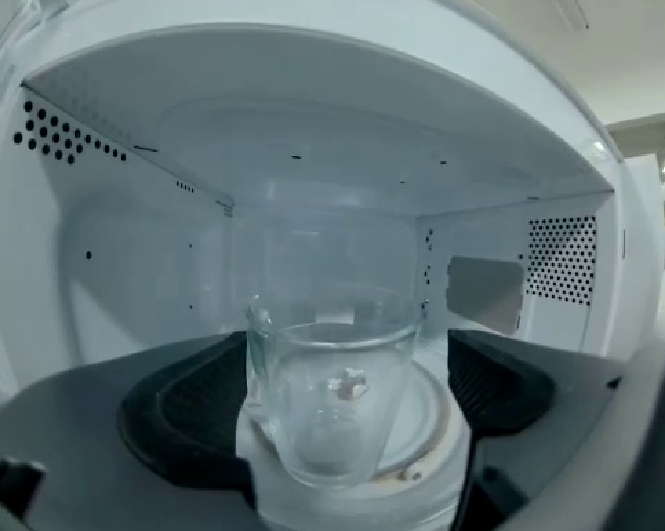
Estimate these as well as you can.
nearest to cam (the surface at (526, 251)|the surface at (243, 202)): surface at (526, 251)
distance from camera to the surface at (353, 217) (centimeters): 29.3
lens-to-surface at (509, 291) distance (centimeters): 15.7
